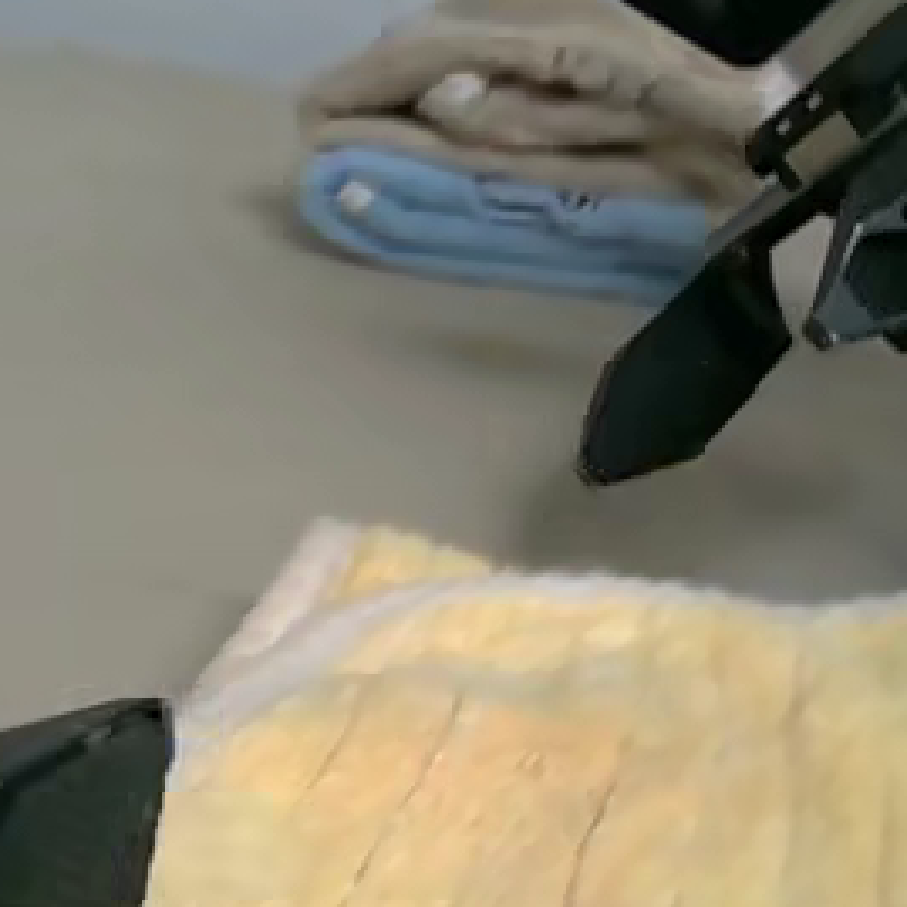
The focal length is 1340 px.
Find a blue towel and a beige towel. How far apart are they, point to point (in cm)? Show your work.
Blue towel: at (402, 210), depth ≈ 42.8 cm
Beige towel: at (531, 82), depth ≈ 41.9 cm
Offset across the image ≈ 5.6 cm
Depth offset = 42.8 - 41.9 = 0.9 cm
Straight-line distance = √(offset across the image² + depth offset²) = √(5.6² + 0.9²) = 5.7 cm
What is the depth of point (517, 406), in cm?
35.2
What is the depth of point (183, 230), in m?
0.440
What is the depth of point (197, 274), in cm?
40.4
